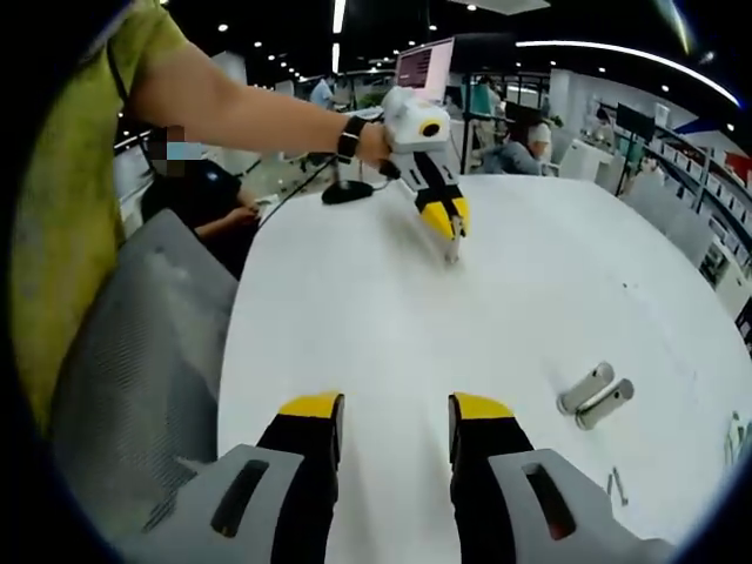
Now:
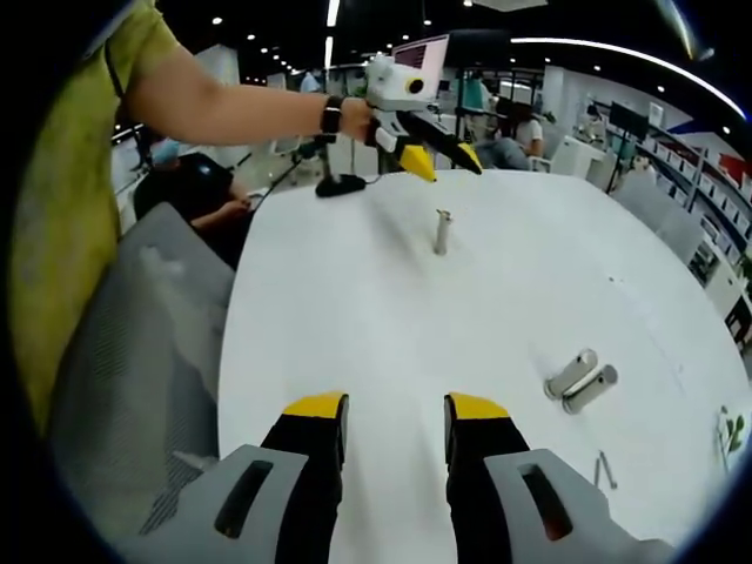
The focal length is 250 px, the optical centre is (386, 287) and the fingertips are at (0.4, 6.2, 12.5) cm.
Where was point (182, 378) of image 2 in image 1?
[186, 382]
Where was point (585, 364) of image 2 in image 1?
[601, 378]
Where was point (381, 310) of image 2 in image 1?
[388, 320]
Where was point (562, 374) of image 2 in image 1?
[576, 389]
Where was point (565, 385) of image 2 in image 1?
[579, 400]
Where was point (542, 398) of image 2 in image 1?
[554, 413]
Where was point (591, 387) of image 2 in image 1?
[606, 401]
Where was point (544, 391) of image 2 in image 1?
[557, 406]
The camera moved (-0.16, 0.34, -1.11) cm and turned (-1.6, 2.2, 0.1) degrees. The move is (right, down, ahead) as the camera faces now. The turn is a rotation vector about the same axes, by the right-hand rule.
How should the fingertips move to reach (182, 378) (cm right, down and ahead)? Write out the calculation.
Match in image 1: (186, 382)
Lens distortion: too large to triangulate
Depth: about 18.3 cm
Right of the camera: about -21.4 cm
Down from the camera: about 9.6 cm
From the fingertips = (right, down, depth) - fingertips = (-21.4, 9.6, 18.3) - (0.4, 6.2, 12.5) = (-21.8, 3.4, 5.8) cm
If I closed now, would that point be between the fingertips? no
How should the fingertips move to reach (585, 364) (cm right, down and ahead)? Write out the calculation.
Match in image 1: (601, 378)
Lens distortion: too large to triangulate
Depth: about 14.7 cm
Right of the camera: about 16.0 cm
Down from the camera: about 6.3 cm
From the fingertips = (right, down, depth) - fingertips = (16.0, 6.3, 14.7) - (0.4, 6.2, 12.5) = (15.6, 0.1, 2.2) cm
If I closed now, would that point be between the fingertips? no
